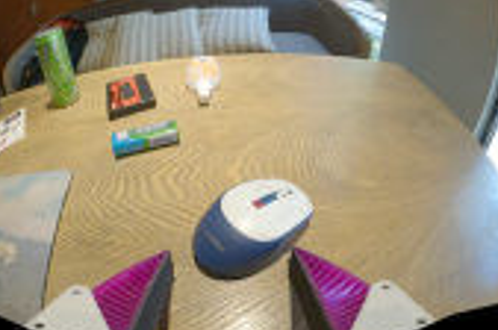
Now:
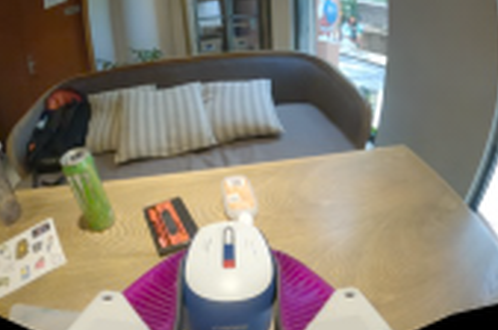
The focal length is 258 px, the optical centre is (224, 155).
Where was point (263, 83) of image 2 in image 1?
[260, 11]
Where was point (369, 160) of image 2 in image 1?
[356, 65]
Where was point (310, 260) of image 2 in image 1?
[270, 127]
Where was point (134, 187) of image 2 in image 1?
[105, 73]
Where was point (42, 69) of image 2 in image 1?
[45, 10]
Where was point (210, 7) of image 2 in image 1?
out of view
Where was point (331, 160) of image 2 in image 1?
[313, 58]
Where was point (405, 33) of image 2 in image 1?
out of view
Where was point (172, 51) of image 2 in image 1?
out of view
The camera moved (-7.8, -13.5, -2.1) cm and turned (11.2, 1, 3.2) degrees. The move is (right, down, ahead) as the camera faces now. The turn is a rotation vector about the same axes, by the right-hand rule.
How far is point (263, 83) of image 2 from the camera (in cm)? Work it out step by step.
Match in image 1: (260, 11)
Lens distortion: too large to triangulate
Depth by eye ≈ 135.0 cm
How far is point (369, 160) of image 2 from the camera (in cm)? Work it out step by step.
Match in image 1: (356, 65)
Lens distortion: too large to triangulate
Depth by eye ≈ 57.6 cm
